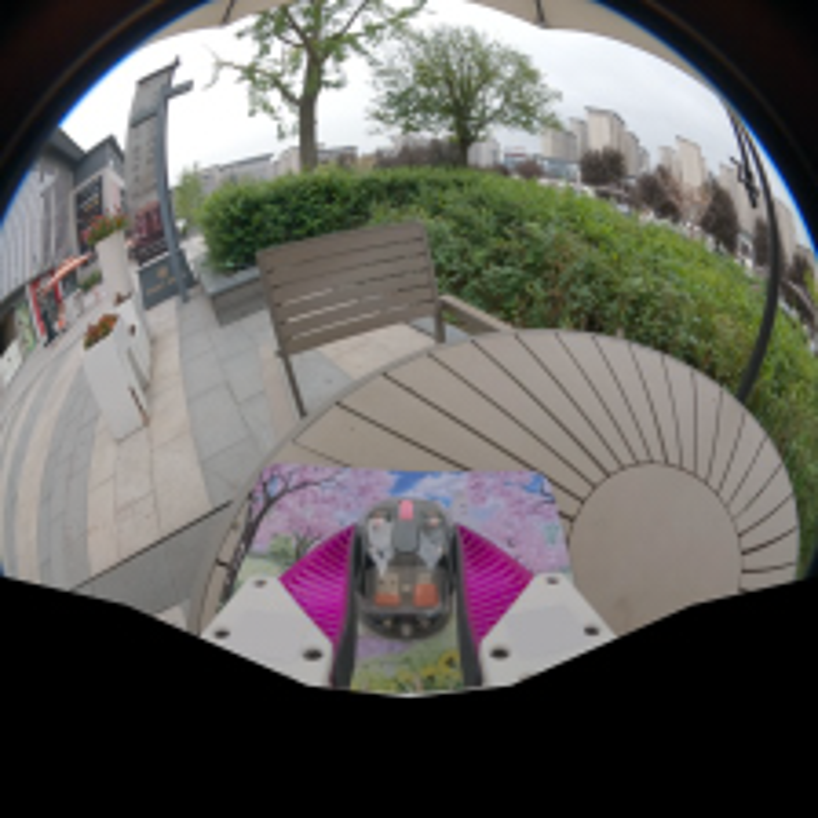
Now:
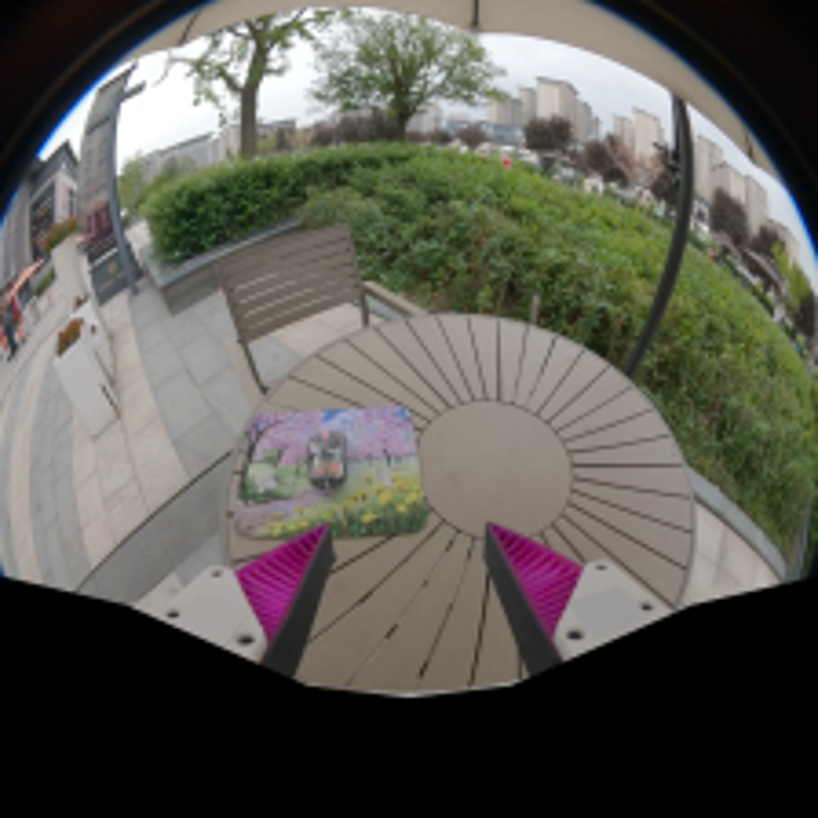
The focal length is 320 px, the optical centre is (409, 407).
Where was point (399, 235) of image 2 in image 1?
[470, 258]
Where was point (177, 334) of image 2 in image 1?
[222, 345]
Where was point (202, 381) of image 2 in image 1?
[243, 399]
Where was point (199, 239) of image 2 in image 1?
[253, 249]
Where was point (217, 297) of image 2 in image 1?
[270, 312]
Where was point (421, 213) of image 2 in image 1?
[493, 235]
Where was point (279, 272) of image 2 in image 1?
[336, 270]
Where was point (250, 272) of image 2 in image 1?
[299, 267]
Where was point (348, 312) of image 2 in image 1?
[413, 338]
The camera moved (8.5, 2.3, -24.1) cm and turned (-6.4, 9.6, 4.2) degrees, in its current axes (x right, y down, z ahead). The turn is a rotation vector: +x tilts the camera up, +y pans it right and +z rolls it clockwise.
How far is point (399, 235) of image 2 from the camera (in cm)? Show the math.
In image 1: (470, 258)
Lens distortion: too large to triangulate
Depth by eye ≈ 233.4 cm
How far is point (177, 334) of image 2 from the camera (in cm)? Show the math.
In image 1: (222, 345)
Lens distortion: too large to triangulate
Depth by eye ≈ 209.3 cm
